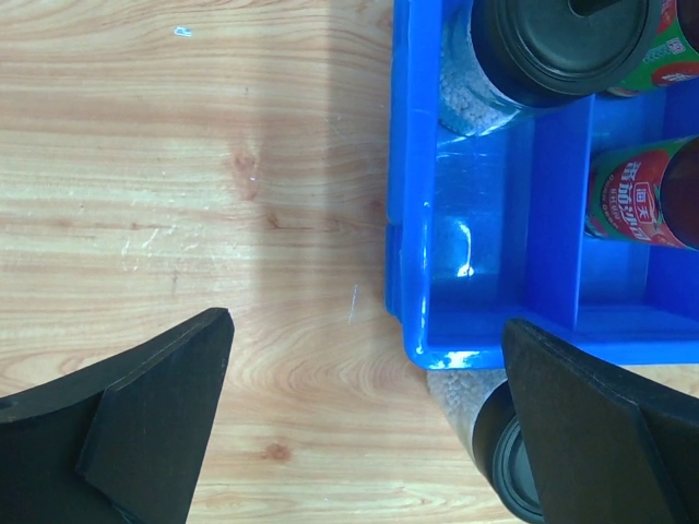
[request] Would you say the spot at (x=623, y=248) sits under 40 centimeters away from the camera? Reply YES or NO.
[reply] YES
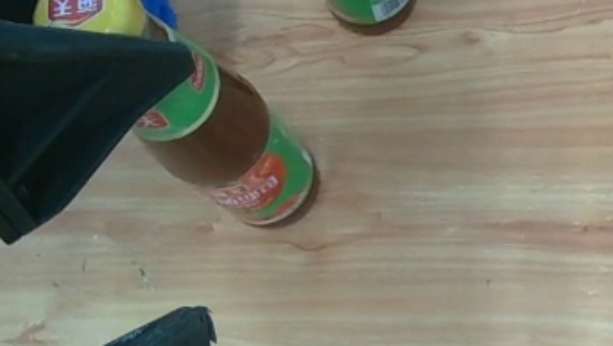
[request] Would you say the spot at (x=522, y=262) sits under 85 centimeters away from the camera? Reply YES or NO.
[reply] YES
